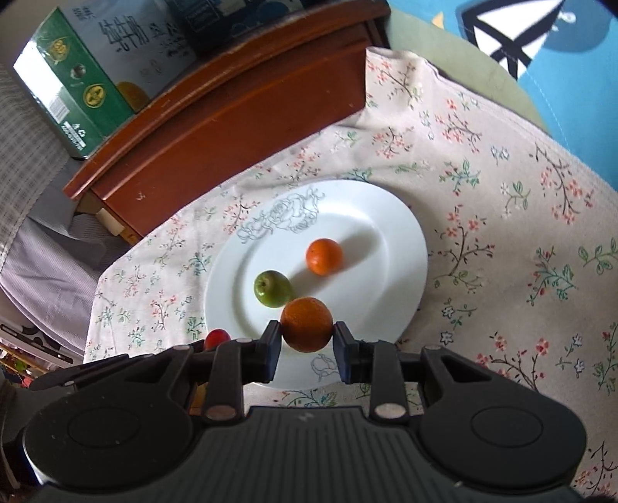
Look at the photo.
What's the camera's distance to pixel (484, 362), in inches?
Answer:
approximately 5.9 in
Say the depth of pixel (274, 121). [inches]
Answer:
approximately 12.8 in
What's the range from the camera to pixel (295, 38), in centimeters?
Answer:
approximately 23.7 cm
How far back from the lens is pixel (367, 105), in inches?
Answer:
approximately 12.5 in
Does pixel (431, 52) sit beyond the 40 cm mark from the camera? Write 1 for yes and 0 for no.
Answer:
0
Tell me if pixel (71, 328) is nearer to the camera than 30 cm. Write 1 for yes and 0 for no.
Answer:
0
